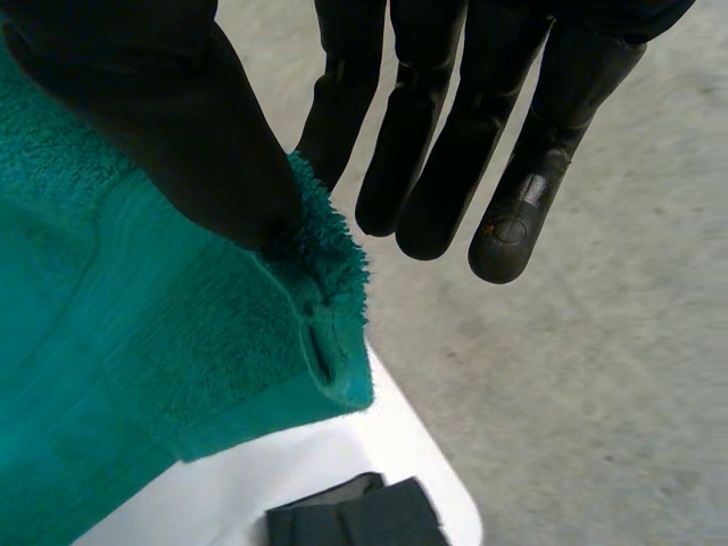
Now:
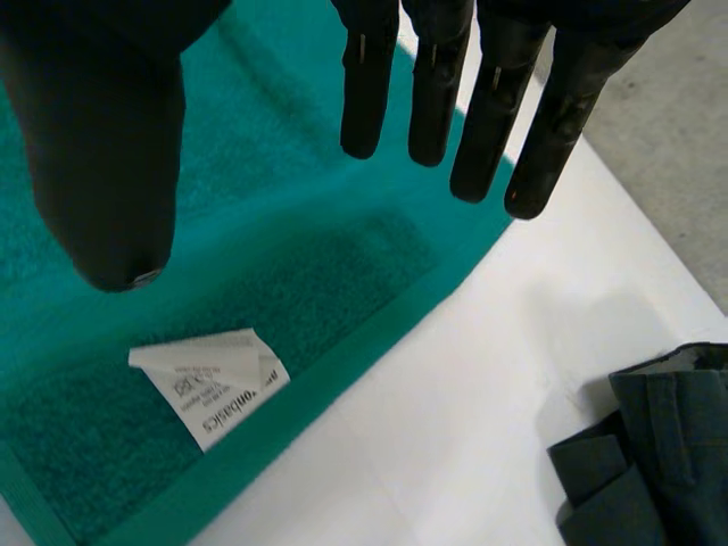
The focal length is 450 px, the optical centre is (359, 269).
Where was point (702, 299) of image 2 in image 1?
[413, 427]
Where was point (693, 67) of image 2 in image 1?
[399, 255]
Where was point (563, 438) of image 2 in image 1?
out of view
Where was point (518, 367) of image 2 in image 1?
[197, 508]
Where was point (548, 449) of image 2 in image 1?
out of view
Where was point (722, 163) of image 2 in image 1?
[421, 323]
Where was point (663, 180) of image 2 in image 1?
[388, 332]
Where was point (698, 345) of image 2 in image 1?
[370, 473]
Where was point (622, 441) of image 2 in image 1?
out of view
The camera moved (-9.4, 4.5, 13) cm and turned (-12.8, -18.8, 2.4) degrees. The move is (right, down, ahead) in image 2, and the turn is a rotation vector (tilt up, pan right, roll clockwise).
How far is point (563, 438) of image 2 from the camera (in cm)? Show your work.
Same point in image 1: out of view, so can't triangulate
Estimated depth ~ 26.8 cm
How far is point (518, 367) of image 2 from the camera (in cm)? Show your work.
Same point in image 1: (197, 508)
Lens distortion: small
Without the rotation = (197, 508) rotated by (12.8, 18.8, -2.4) degrees = (365, 384)
Shift in x = 365 - 518 = -153 px
Pixels from centre = 365 - 359 = 6 px
Depth = (focal length * move right - pixels from centre * move ahead) / shift = (450 * (-9.4) - 6 * 13) / (-153) = (-4230 - 78) / (-153) = -4308 / (-153) = 28.2 cm
